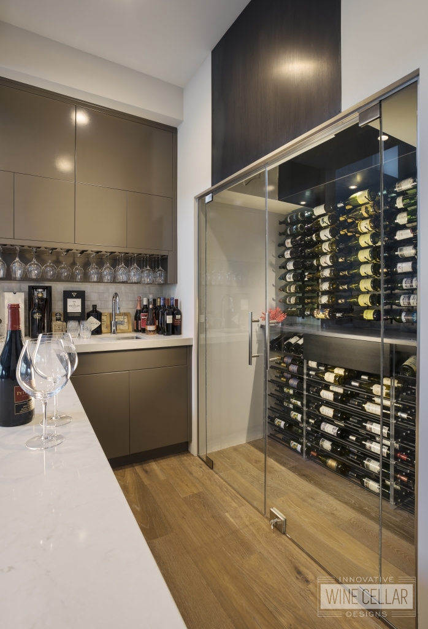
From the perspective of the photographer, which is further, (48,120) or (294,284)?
(48,120)

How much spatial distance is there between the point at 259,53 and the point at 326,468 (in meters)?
2.38

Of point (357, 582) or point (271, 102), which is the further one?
point (271, 102)

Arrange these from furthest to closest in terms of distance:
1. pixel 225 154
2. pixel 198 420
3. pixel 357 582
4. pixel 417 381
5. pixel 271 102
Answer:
pixel 198 420 > pixel 225 154 > pixel 271 102 > pixel 357 582 > pixel 417 381

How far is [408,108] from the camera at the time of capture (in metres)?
1.26

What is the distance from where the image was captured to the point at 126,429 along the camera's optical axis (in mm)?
2680

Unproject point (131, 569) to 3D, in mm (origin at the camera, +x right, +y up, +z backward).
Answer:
(-104, -321, -436)

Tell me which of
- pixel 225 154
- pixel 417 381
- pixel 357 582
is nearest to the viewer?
pixel 417 381

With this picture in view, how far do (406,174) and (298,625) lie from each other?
1802mm

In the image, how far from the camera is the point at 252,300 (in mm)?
2203

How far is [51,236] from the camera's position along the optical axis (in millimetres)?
2652

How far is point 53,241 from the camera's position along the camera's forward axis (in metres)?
2.66

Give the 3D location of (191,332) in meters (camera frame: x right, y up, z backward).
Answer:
(-0.20, -0.15, -2.93)

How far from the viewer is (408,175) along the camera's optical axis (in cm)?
127

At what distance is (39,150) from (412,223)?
2.59m

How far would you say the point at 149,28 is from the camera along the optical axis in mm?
2363

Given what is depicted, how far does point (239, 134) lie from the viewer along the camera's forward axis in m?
2.26

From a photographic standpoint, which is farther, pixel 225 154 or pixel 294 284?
pixel 225 154

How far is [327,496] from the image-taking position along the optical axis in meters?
1.74

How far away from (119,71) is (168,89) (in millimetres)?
426

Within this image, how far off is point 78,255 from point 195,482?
2.07 meters

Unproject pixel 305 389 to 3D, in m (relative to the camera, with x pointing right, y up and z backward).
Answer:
(0.50, -0.42, -1.91)

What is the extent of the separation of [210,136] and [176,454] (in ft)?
8.39
